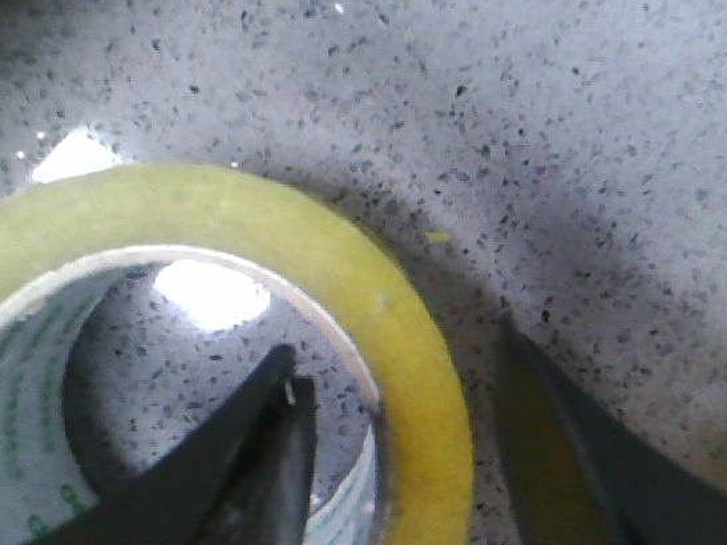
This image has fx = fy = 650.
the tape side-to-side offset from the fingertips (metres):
left by 0.06
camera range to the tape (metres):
0.11
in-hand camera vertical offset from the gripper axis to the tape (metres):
up by 0.03
